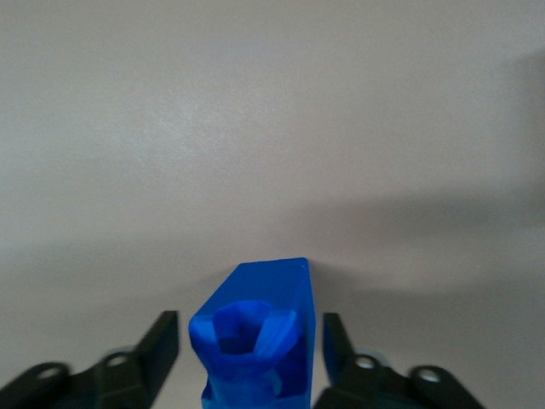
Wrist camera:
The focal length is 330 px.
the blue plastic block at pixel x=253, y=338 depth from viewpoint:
5.3 inches
